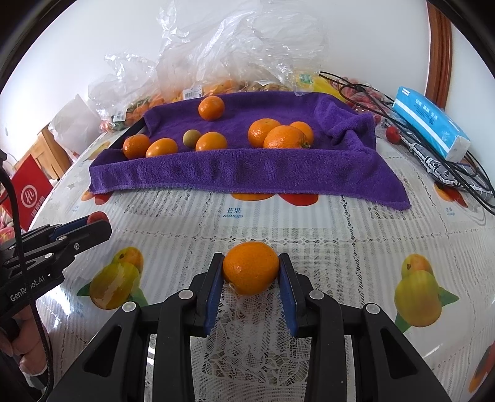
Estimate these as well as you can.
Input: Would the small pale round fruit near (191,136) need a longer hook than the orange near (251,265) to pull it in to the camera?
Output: Yes.
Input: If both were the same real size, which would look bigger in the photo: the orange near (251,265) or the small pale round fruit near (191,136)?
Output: The orange.
